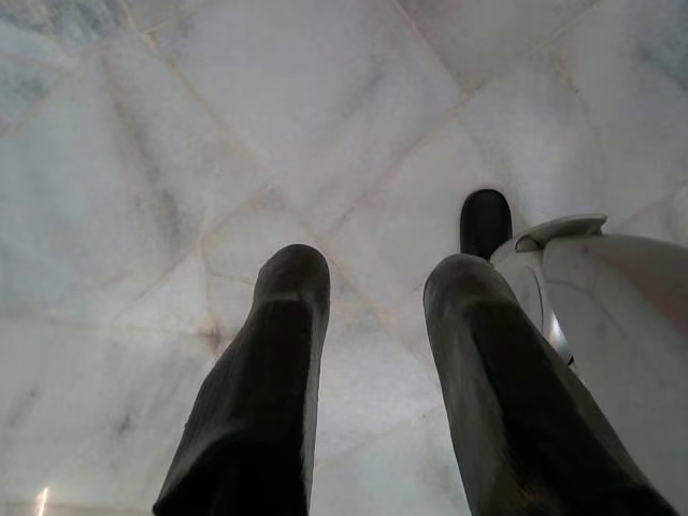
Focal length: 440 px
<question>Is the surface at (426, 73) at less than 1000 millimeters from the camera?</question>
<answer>yes</answer>
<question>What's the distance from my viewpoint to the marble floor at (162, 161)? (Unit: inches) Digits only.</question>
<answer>25.2</answer>
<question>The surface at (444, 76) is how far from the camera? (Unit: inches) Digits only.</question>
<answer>23.7</answer>
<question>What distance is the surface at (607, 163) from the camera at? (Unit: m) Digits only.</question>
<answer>0.605</answer>
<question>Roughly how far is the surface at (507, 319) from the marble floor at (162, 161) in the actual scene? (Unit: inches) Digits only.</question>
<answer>25.9</answer>
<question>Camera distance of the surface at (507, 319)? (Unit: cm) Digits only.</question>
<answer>7.1</answer>
